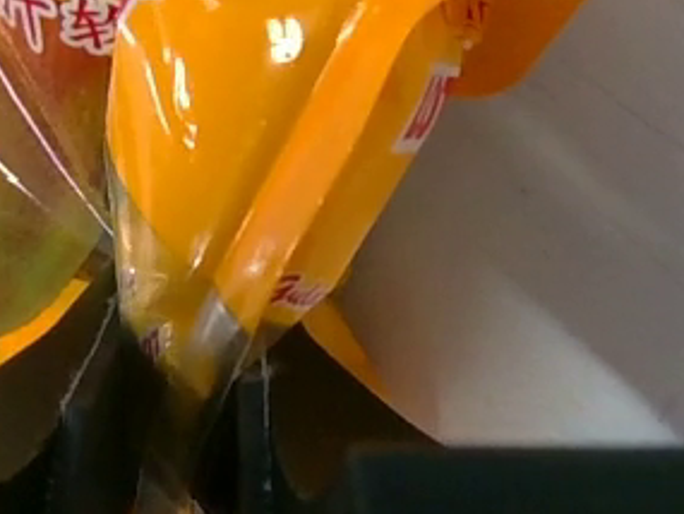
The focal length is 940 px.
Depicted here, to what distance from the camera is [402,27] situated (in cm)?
8.5

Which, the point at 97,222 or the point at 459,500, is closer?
the point at 459,500

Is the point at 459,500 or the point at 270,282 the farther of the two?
the point at 270,282

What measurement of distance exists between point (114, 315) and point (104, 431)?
0.026 metres

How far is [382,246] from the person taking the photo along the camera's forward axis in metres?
0.179

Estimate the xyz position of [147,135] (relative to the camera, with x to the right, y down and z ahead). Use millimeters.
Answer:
(-20, -13, 96)

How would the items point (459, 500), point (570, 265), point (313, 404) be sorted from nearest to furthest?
point (459, 500)
point (313, 404)
point (570, 265)

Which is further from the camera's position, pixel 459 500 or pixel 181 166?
pixel 181 166

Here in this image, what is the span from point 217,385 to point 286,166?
2.6 cm

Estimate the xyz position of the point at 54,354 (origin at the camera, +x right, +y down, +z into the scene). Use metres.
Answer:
(-0.030, 0.010, 0.098)

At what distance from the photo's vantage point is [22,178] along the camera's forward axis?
0.422ft

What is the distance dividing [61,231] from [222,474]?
0.043m

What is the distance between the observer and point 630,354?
0.476ft

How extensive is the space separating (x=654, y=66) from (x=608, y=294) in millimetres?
35

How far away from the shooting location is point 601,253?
14.4 cm

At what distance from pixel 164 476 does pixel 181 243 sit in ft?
0.095

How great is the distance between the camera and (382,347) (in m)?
0.185

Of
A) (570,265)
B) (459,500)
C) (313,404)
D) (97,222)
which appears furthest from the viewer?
(570,265)

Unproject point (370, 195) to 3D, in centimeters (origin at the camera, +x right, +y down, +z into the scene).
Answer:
(0.3, -0.6, 9.8)

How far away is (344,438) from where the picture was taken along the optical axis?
3.15 inches

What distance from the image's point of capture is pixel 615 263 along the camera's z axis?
143 mm

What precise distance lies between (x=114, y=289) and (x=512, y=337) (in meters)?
0.070

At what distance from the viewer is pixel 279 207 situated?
0.300 feet
